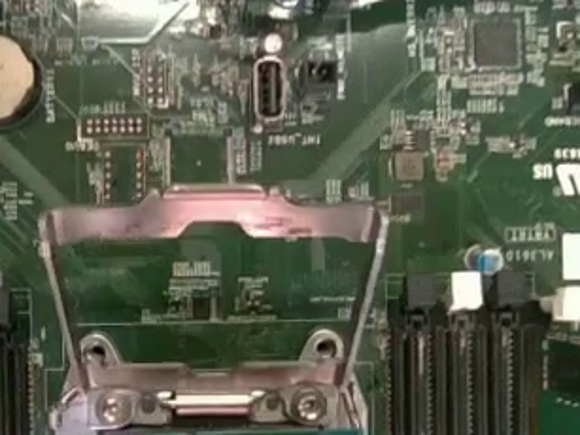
distance from camera to the spot at (369, 203) ... 7.4 inches.
depth of the cpu cover at pixel (214, 214) ... 7.3 inches.
distance between the spot at (125, 127) and the cpu cover at pixel (214, 214) ... 1.2 inches.
the spot at (477, 396) camera depth ... 7.3 inches.
point-to-point distance the spot at (390, 214)–the spot at (414, 243) ... 0.4 inches.
the spot at (414, 243) distance from viewpoint ... 7.5 inches.
the spot at (271, 150) camera distance ... 7.3 inches.
